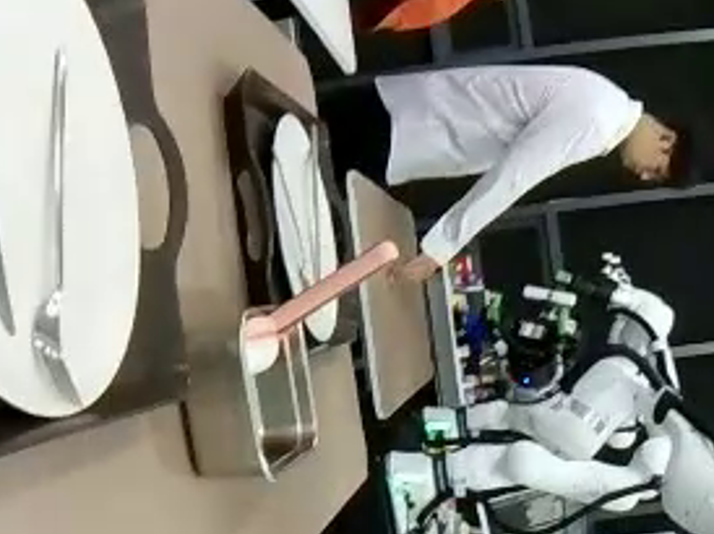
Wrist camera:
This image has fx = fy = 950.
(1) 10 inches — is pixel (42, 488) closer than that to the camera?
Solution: no
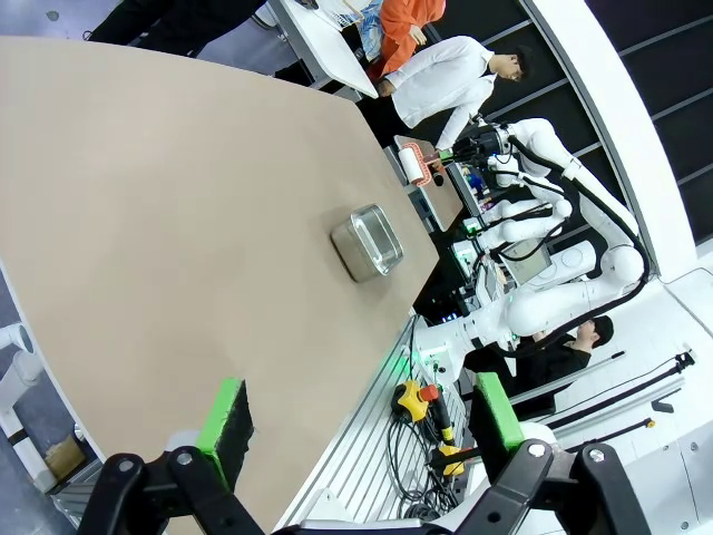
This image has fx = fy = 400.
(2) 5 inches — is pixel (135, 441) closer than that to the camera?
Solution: no
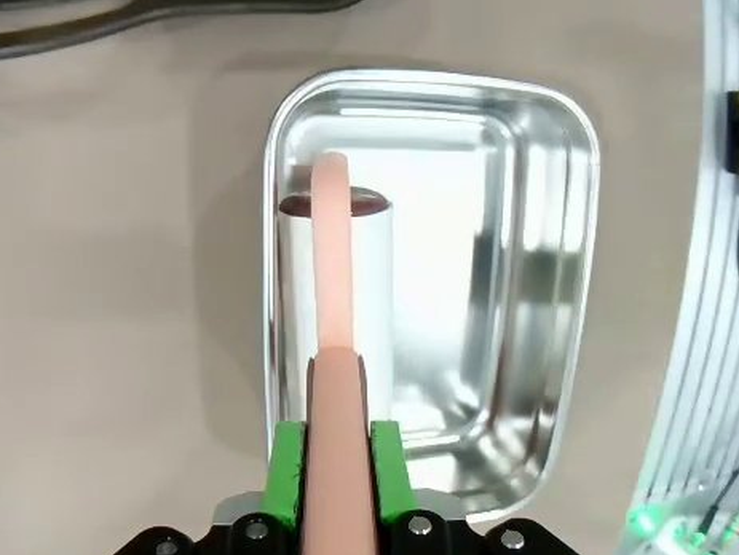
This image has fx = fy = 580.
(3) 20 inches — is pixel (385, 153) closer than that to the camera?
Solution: yes
